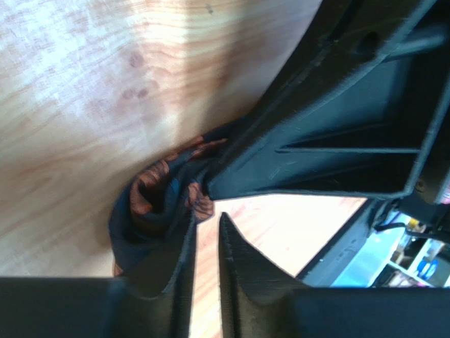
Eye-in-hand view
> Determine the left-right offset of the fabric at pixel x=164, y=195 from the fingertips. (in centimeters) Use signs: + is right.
-1.7
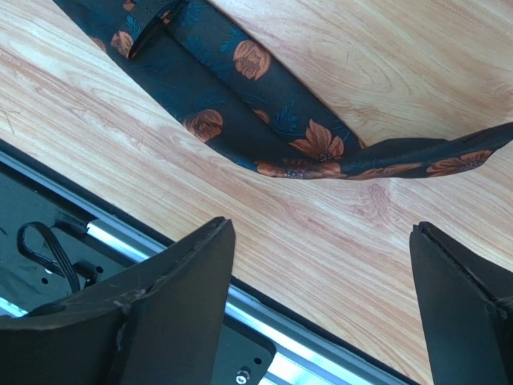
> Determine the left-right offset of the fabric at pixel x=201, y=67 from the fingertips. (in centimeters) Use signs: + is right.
-7.5
